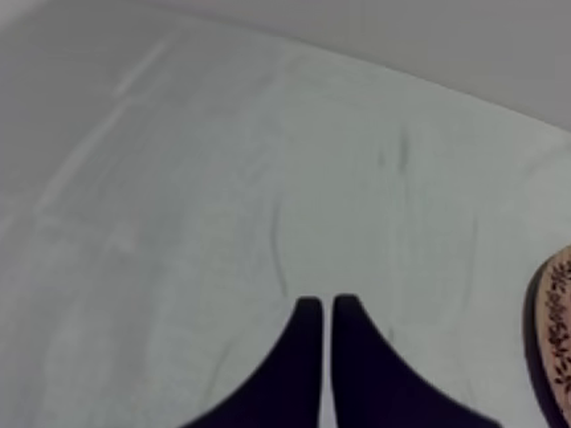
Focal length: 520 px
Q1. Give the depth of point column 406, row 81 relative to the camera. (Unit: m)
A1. The camera is 0.633 m from point column 406, row 81.

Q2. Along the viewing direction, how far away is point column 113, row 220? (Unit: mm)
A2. Close to 371 mm.

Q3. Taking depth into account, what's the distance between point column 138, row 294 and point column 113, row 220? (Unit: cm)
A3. 7.1 cm

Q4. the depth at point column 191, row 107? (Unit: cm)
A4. About 49.2 cm from the camera.

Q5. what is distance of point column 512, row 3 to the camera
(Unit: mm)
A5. Roughly 564 mm.

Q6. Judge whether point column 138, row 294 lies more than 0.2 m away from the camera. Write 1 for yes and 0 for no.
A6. 1

